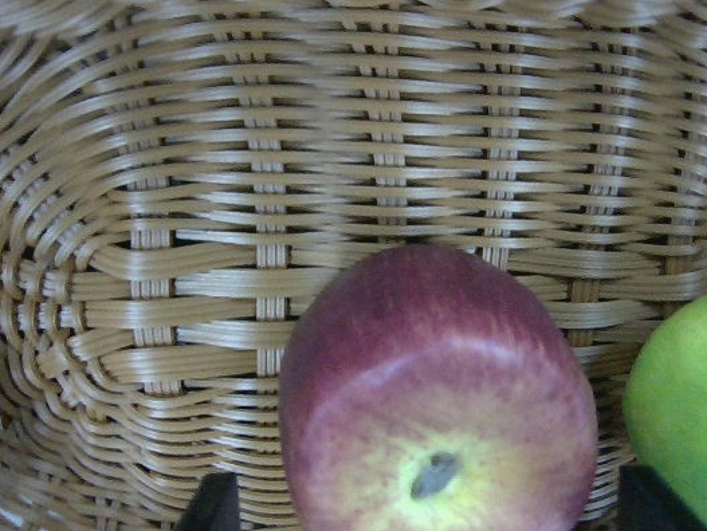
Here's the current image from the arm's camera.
**Is the spot at pixel column 69, row 389 farther from the camera than the spot at pixel column 65, row 66, or is it the other way around?**
The spot at pixel column 69, row 389.

**how far away is the spot at pixel column 205, row 121 from the camera in this shot
Give it in centimetres.**
16.7 cm.

**What's the distance to the spot at pixel column 114, row 54 from the camera position? Give it in centimetres.**
16.0 cm.

**Is the spot at pixel column 323, row 410 further away from the camera than the spot at pixel column 706, row 195? True or false?**
False.

**What's the distance between the spot at pixel column 114, row 54 and the spot at pixel column 323, row 410? Give it in centimetres.**
10.5 cm.

